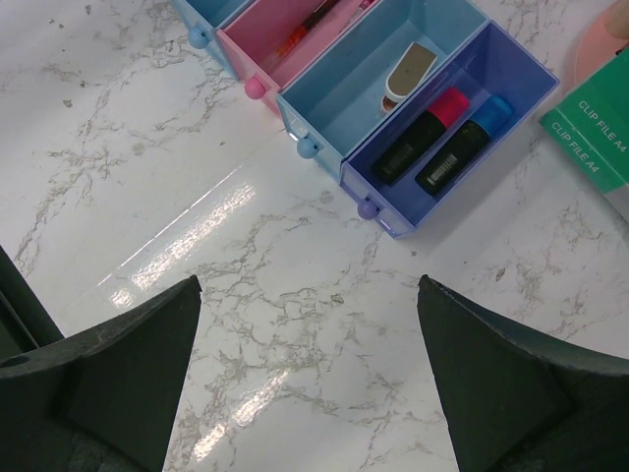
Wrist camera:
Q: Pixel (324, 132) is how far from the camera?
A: roughly 36.8 centimetres
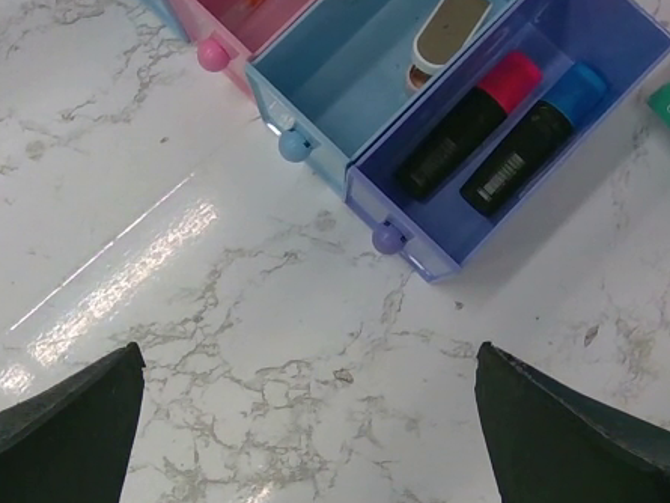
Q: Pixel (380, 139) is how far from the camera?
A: roughly 30.1 centimetres
